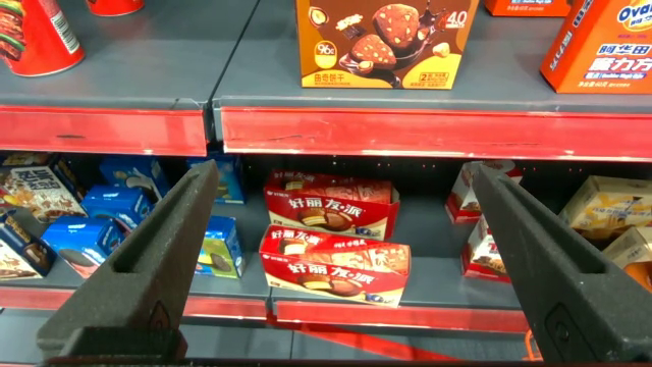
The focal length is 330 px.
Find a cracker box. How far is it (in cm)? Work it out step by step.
Pixel: (347, 268)
Endpoints: (260, 254), (408, 277)
Apparent span = √((408 − 260)² + (277 − 254)²) = 150 px
Actual span ≈ 22.8 cm
Depth = focal length × actual span ÷ apparent span = 330 × 22.8 ÷ 150 = 50.2 cm
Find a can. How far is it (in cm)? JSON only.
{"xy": [42, 50], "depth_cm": 30.4}
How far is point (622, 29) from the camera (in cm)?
23.9
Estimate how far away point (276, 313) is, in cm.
56.3
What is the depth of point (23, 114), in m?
0.29
